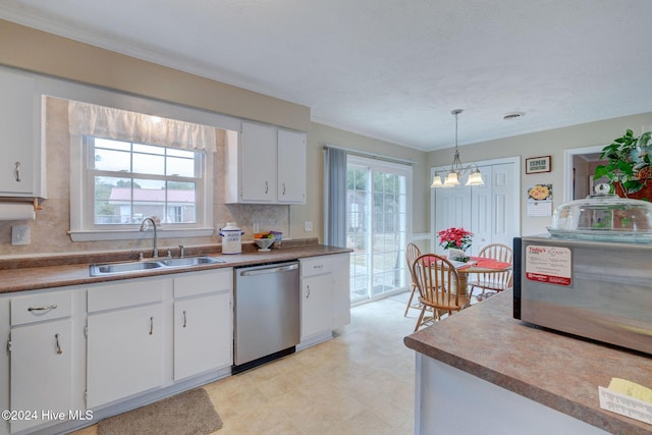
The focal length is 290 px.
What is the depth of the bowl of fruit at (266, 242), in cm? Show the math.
Endpoints: (254, 240), (275, 240)
Physical span ≈ 22.2 cm
Span in pixels = 275 - 254 = 21 px
Distance = focal length * physical span / span in pixels = 290 * 22.2 / 21 = 306.6 cm
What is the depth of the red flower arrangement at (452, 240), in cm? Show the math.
Endpoints: (437, 236), (472, 239)
Physical span ≈ 38.5 cm
Span in pixels = sqrt((472 - 437)^2 + (239 - 236)^2) = 35 px
Distance = focal length * physical span / span in pixels = 290 * 38.5 / 35 = 319.0 cm
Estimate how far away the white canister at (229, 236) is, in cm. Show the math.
Endpoints: (231, 222), (231, 254)
Physical span ≈ 30.6 cm
Span in pixels = 254 - 222 = 32 px
Distance = focal length * physical span / span in pixels = 290 * 30.6 / 32 = 277.3 cm
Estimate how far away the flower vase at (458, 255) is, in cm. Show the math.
Endpoints: (447, 255), (469, 257)
Physical span ≈ 24.0 cm
Span in pixels = sqrt((469 - 447)^2 + (257 - 255)^2) = 22 px
Distance = focal length * physical span / span in pixels = 290 * 24.0 / 22 = 316.4 cm
